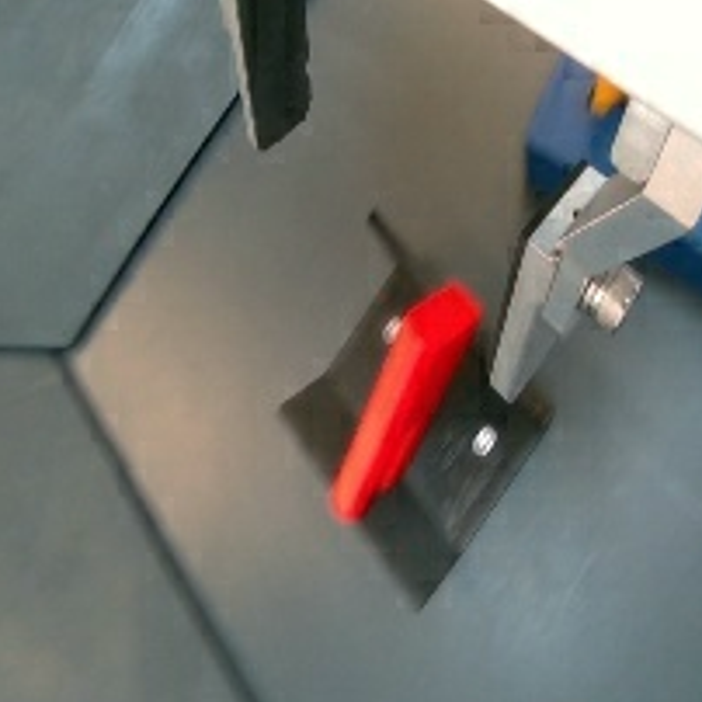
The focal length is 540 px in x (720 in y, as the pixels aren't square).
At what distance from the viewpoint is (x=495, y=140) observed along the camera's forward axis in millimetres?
347

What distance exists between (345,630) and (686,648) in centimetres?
18.8

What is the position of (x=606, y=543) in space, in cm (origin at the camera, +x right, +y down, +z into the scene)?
(14.2, 8.0, 30.0)

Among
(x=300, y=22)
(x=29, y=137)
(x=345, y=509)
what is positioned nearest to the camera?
(x=300, y=22)

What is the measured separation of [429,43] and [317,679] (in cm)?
32.3

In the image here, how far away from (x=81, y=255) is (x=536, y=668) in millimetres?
377

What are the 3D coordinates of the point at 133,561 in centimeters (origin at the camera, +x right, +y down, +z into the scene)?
(-14.7, 10.7, 37.1)

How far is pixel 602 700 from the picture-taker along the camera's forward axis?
29.1 centimetres

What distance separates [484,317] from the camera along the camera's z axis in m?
0.335

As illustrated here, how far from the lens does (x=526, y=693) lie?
0.996ft

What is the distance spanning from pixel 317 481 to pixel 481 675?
5.13 inches

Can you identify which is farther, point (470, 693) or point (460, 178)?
point (460, 178)

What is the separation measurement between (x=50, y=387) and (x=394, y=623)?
29.1cm

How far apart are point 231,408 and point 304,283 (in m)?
0.083

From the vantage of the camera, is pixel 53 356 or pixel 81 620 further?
pixel 53 356

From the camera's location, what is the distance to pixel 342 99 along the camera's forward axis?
1.262 feet

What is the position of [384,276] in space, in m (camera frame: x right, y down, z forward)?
(0.022, -0.037, 0.359)

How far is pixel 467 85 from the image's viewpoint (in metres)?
0.357

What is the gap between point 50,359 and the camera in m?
0.431

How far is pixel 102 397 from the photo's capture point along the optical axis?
418 millimetres

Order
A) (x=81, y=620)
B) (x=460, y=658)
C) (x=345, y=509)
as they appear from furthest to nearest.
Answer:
(x=81, y=620), (x=460, y=658), (x=345, y=509)

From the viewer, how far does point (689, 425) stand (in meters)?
0.293
